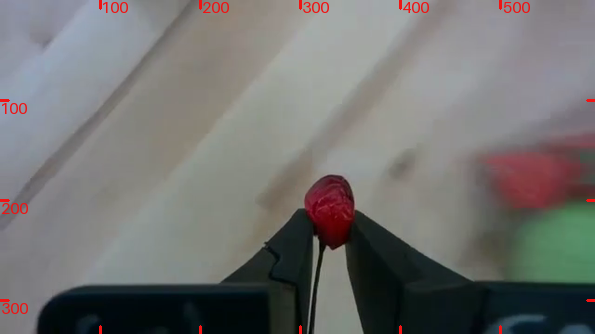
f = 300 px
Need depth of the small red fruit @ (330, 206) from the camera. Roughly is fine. 10 centimeters
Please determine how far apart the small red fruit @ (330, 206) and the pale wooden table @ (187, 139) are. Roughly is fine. 9 centimeters
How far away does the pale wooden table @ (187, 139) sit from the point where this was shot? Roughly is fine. 15 centimeters
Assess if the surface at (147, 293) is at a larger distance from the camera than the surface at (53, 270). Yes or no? No
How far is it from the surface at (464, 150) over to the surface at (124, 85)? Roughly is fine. 18 centimeters
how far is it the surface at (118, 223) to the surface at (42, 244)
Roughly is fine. 4 centimeters
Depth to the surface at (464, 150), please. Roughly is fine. 17 centimeters
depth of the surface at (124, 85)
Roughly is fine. 15 centimeters
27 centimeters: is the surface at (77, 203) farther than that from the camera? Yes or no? No
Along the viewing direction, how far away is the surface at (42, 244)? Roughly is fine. 15 centimeters
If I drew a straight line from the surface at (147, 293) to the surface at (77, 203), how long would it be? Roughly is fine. 15 centimeters
